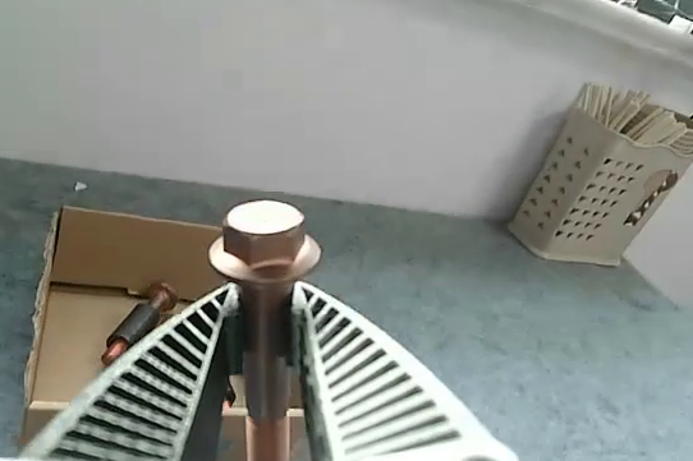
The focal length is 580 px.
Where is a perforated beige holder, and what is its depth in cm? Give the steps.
Location: (600, 183)
Endpoints: (563, 260), (628, 140)
Apparent size = √((628 - 563)² + (260 - 140)²) = 136 px
True size ≈ 15.3 cm
Distance = focal length · true size / apparent size = 580 · 15.3 / 136 = 65.2 cm
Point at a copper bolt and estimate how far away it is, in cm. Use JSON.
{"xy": [264, 326], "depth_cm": 11.9}
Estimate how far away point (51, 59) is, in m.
0.45
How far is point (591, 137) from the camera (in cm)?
61.6
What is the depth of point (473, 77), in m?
0.58
